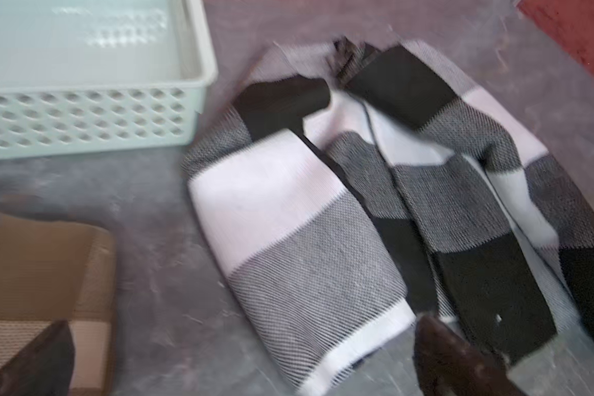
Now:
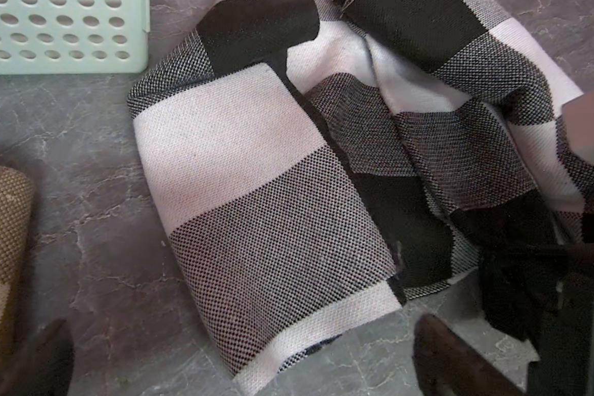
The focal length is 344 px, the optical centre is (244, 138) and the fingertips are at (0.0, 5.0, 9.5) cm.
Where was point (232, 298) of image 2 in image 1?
[287, 322]
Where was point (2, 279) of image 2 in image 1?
[104, 318]
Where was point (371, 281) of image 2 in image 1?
[398, 300]
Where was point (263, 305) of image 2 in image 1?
[312, 328]
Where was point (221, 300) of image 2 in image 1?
[279, 324]
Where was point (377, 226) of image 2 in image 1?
[391, 257]
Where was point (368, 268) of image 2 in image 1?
[394, 289]
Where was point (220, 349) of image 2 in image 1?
[281, 368]
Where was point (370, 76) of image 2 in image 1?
[369, 135]
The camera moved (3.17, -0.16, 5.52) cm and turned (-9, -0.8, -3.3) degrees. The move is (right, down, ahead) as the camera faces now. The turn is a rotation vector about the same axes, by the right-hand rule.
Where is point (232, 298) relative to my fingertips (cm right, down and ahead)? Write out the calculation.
Match in image 1: (287, 322)
Lens distortion: small
Without the rotation = (287, 322) rotated by (9, 0.8, 3.3) degrees = (280, 260)
Shift in x = 280 − 232 = 48 px
Pixels from centre = 280 − 244 = 36 px
Depth = (focal length × move right − pixels from centre × move ahead) / shift = (344 × 3.17 − 36 × 5.52) / 48 = (1090.48 − 198.72) / 48 = 891.76 / 48 = 18.6 cm
Right of the camera ≈ -0.7 cm
Down from the camera ≈ 8.1 cm
From the fingertips = (right, down, depth) − fingertips = (-0.7, 8.1, 18.6) − (0.0, 5.0, 9.5) = (-0.7, 3.1, 9.1) cm
Between the fingers? no
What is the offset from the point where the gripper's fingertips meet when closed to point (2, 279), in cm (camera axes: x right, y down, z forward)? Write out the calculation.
Match in image 1: (104, 318)
Lens distortion: small
Without the rotation = (104, 318) rotated by (9, 0.8, 3.3) degrees = (110, 246)
Shift in x = 110 − 2 = 108 px
Pixels from centre = 110 − 244 = -134 px
Depth = (focal length × move right − pixels from centre × move ahead) / shift = (344 × 3.17 − (-134) × 5.52) / 108 = (1090.48 − (-739.68)) / 108 = 1830.16 / 108 = 16.9 cm
Right of the camera ≈ -11.9 cm
Down from the camera ≈ 6.5 cm
From the fingertips = (right, down, depth) − fingertips = (-11.9, 6.5, 16.9) − (0.0, 5.0, 9.5) = (-11.9, 1.5, 7.4) cm
Between the fingers? no
